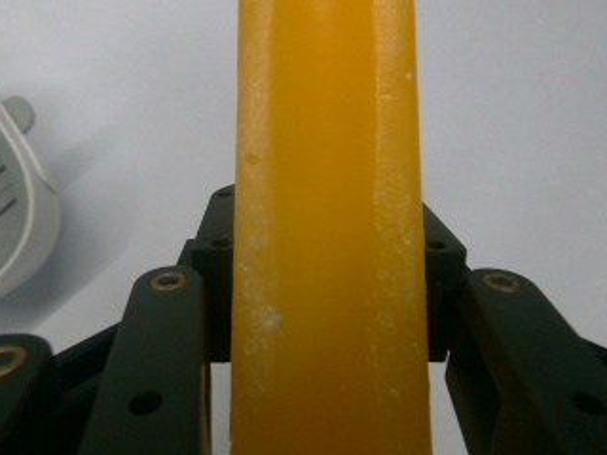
How far apart are the spot at (387, 112) and the spot at (594, 182) in real space, point to point, in inches? Just the number.
=> 9.0
How far apart are the spot at (275, 196) and the spot at (139, 349) in real space, point to point, in inches? Just the number.
=> 1.3
How far apart are the spot at (568, 188) and the spot at (547, 308) in real space, point to point, in inches? Just the number.
=> 8.2
Range to the spot at (594, 182), in inches? Just the number.
=> 9.7
